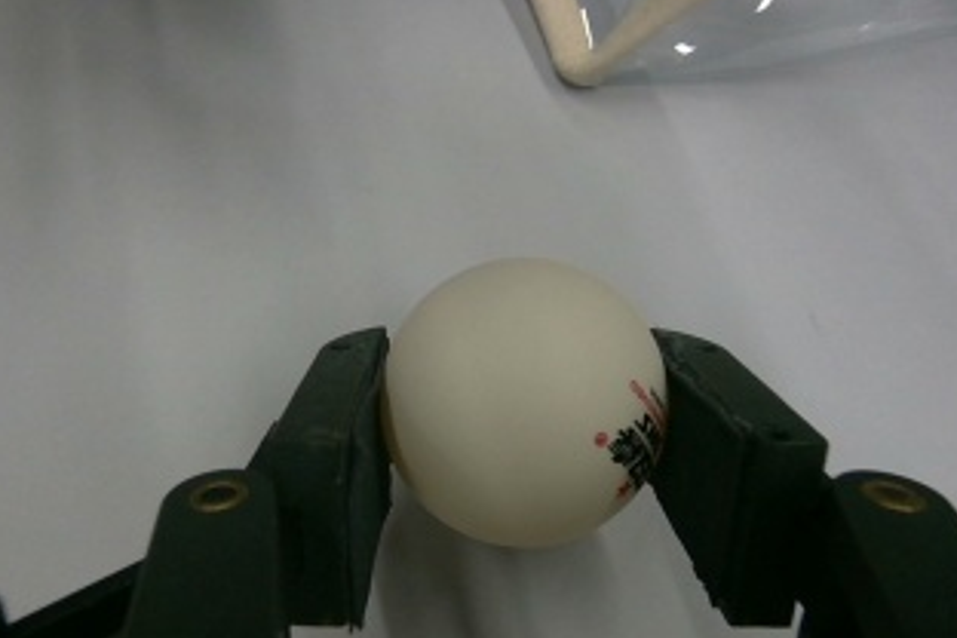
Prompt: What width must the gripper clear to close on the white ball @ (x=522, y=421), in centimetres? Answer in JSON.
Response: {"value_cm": 3.2}

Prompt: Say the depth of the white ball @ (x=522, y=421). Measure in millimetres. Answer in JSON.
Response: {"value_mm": 67}

